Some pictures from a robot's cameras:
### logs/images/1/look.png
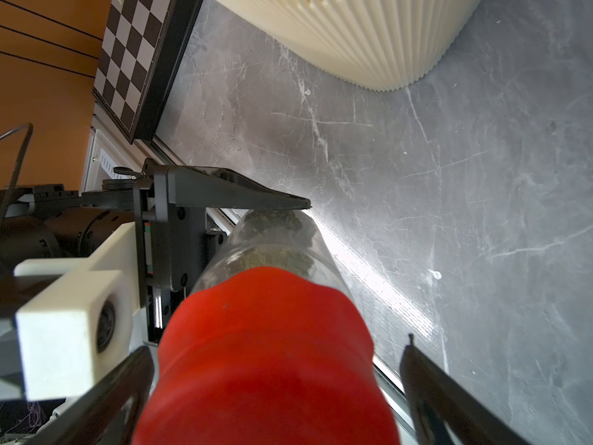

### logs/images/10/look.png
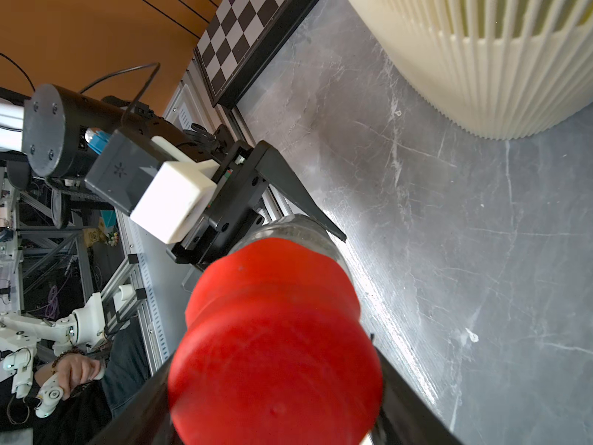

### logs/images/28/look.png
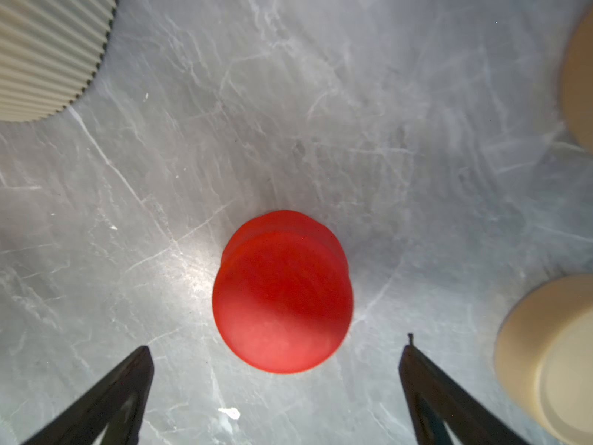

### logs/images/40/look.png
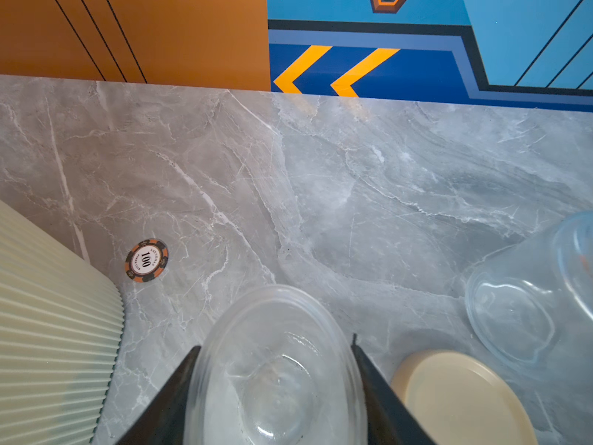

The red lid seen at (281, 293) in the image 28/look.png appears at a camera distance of 11.0 cm.
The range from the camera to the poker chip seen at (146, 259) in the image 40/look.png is 23.1 cm.
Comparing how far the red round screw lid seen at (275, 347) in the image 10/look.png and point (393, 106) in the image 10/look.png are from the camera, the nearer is the red round screw lid seen at (275, 347) in the image 10/look.png.
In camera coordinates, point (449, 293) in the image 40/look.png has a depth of 23.1 cm.
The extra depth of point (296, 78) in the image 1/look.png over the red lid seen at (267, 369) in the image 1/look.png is 27.0 cm.
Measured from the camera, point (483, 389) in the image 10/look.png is 27.7 cm away.
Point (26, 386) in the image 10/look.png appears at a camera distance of 62.1 cm.
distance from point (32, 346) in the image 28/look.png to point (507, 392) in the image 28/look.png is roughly 28.8 cm
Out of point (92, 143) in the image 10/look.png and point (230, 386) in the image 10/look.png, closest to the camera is point (230, 386) in the image 10/look.png.
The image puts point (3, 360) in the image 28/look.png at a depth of 14.8 cm.
